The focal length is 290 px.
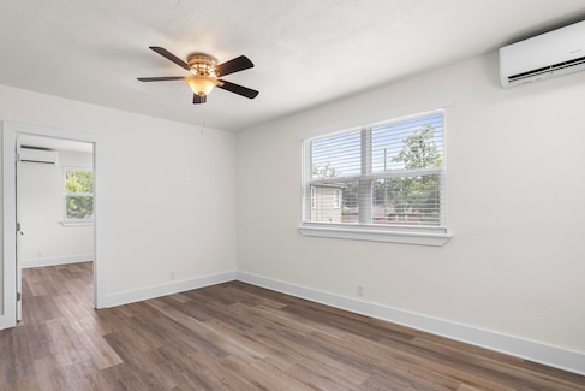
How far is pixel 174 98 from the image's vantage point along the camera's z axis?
336cm

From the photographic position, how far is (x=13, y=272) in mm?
2773

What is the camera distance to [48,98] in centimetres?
312

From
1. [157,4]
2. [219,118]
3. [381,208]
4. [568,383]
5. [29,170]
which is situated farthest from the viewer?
[29,170]

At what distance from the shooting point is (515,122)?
2.66 metres

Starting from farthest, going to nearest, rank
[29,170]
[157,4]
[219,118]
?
[29,170], [219,118], [157,4]

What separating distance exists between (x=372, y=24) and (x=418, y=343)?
2677mm

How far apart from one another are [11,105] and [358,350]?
427cm

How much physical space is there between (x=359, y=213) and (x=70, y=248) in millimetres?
6596

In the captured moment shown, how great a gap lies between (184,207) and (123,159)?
1096 millimetres

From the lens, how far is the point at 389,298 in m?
3.25

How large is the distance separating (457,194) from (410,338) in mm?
1422

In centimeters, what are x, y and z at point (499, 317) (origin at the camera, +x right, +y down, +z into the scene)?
(173, 105, 265)

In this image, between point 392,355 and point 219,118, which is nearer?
point 392,355

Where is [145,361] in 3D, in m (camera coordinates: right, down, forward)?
(-1.21, 1.36, 2.21)

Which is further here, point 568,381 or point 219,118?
point 219,118

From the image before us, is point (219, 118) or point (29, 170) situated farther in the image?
point (29, 170)

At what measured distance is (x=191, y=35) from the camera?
2193 mm

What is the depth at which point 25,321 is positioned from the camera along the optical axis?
9.37ft

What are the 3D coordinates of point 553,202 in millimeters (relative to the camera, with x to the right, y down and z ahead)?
(1979, 72, 2503)

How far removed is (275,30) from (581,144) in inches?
94.5

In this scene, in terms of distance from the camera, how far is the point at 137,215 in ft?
12.5

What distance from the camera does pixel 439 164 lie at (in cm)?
307
